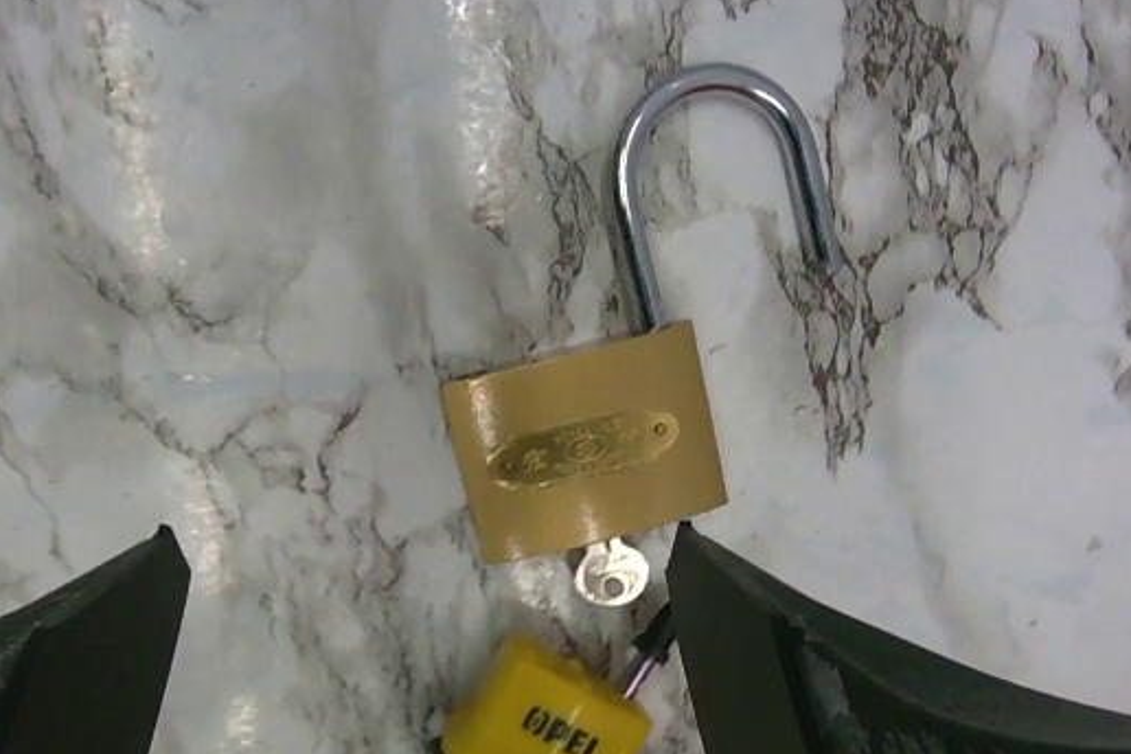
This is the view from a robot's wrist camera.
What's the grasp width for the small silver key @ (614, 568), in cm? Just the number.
1.9
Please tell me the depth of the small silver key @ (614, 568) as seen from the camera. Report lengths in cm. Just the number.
23.5
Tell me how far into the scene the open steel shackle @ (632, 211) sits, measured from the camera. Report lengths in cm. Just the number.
22.1
